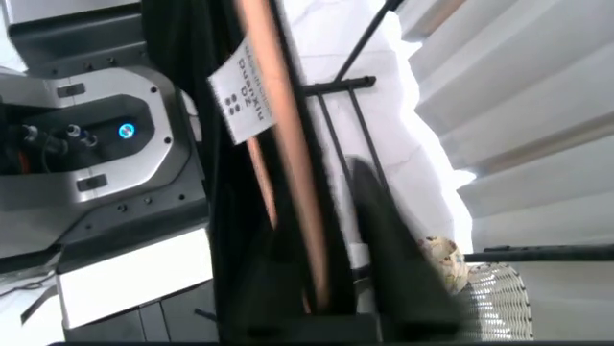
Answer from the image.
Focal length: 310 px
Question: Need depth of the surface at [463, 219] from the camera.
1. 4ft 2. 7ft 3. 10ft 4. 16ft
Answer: 1

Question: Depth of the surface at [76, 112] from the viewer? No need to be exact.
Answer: 1ft

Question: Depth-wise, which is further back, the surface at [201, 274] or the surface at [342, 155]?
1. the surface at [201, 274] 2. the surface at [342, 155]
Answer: 2

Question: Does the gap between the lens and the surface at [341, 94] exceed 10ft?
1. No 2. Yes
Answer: 1

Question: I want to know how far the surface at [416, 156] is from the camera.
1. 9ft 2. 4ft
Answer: 2

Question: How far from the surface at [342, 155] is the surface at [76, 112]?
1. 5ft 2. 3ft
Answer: 2

